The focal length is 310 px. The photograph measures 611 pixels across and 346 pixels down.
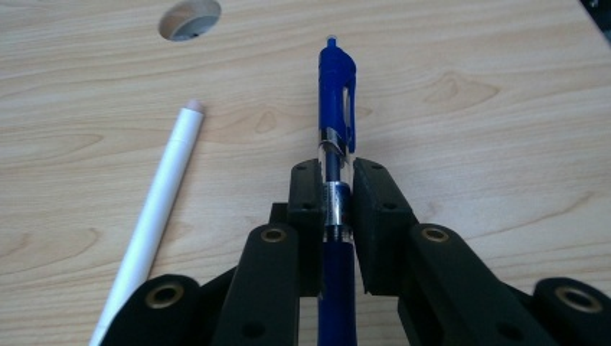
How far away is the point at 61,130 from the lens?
201 mm

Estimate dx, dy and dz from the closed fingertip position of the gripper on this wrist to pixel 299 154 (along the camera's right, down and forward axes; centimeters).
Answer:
(-1.2, -1.6, 5.2)

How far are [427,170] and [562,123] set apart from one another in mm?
69

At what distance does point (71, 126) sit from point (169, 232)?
113 millimetres

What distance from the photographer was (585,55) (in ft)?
0.539

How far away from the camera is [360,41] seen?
7.67 inches

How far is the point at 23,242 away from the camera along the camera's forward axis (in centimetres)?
16.6

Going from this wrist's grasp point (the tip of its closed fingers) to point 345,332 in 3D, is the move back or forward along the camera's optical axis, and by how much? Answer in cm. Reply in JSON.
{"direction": "back", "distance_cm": 3.3}

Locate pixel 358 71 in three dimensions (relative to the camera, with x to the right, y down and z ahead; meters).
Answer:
(0.031, -0.059, 0.184)

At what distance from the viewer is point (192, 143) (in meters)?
0.172

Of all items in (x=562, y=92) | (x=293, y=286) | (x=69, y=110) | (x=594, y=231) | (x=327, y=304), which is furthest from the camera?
(x=69, y=110)

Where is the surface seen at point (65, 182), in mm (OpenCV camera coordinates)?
(-139, 6, 181)

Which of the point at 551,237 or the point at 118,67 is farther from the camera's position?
the point at 118,67

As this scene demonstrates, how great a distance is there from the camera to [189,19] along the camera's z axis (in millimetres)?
248

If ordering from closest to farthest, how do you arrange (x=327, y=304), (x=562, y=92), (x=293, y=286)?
(x=293, y=286)
(x=327, y=304)
(x=562, y=92)

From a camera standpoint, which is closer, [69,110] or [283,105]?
[283,105]

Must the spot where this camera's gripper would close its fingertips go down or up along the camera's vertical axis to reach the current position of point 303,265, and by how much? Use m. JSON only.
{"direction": "down", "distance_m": 0.017}

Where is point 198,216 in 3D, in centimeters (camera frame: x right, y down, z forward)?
(-5.4, 2.2, 15.7)

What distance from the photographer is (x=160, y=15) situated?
0.243 meters

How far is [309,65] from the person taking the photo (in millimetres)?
192

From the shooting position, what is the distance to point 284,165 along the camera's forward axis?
16.3 cm

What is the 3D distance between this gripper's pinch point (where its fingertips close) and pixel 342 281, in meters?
0.036

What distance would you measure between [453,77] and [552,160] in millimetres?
64

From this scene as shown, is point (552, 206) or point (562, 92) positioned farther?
point (562, 92)

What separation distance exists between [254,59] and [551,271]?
0.619ft

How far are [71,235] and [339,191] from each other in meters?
0.151

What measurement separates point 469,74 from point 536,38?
0.150 ft
